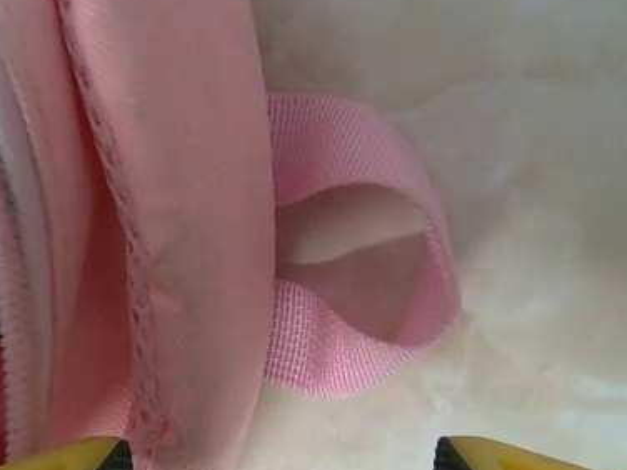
Please give distance of the surface at x=229, y=432 from the surface at x=150, y=105.

5.7 cm

Please give distance of the surface at x=224, y=217 from the surface at x=155, y=162.

1.6 cm

Please give distance of the surface at x=482, y=339 from the surface at x=459, y=462.

5.4 cm

Can you tell me which is farther away, the surface at x=104, y=117 or the surface at x=482, y=339?

The surface at x=482, y=339

Give the depth of the surface at x=150, y=105 relative to the camera.

9.3 cm

